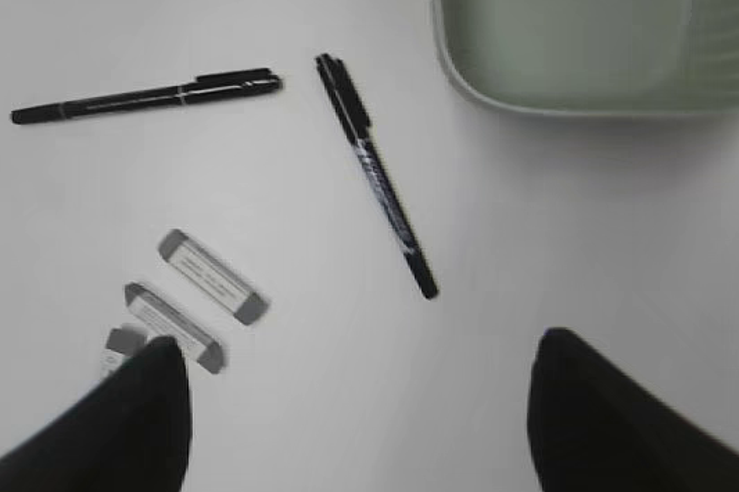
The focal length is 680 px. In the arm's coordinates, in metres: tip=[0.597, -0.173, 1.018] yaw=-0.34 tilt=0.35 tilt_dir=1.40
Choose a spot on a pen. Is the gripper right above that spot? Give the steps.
Pen: at (355, 119)
Where the gripper would land: (382, 252)
Error right in the image ~ -0.013 m
Error up in the image ~ 0.070 m
Image right, in the arm's axes = (cos(yaw), sin(yaw)) = (cos(-0.34), sin(-0.34)) = (0.943, -0.333)
Image up, in the arm's axes = (-sin(yaw), cos(yaw)) = (0.333, 0.943)
Move = error right * image right + error up * image up = -0.013 * (0.943, -0.333) + 0.070 * (0.333, 0.943) = (0.011, 0.070) m
Target = tip + move = (0.597, -0.173) + (0.011, 0.070) = (0.608, -0.103) m
Length of the move = sqrt(0.011**2 + 0.070**2) = 0.071 m
Lined up (within 0.02 m)? 0.071 >= 0.02, so no
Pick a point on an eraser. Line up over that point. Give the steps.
Eraser: at (194, 262)
Where the gripper would land: (382, 252)
Error right in the image ~ -0.097 m
Error up in the image ~ -0.004 m
Image right, in the arm's axes = (cos(yaw), sin(yaw)) = (cos(-0.34), sin(-0.34)) = (0.943, -0.333)
Image up, in the arm's axes = (-sin(yaw), cos(yaw)) = (0.333, 0.943)
Move = error right * image right + error up * image up = -0.097 * (0.943, -0.333) + (-0.004) * (0.333, 0.943) = (-0.093, 0.029) m
Target = tip + move = (0.597, -0.173) + (-0.093, 0.029) = (0.504, -0.144) m
Length of the move = sqrt((-0.093)**2 + 0.029**2) = 0.097 m
Lined up before the move (within 0.02 m)? 0.097 >= 0.02, so no
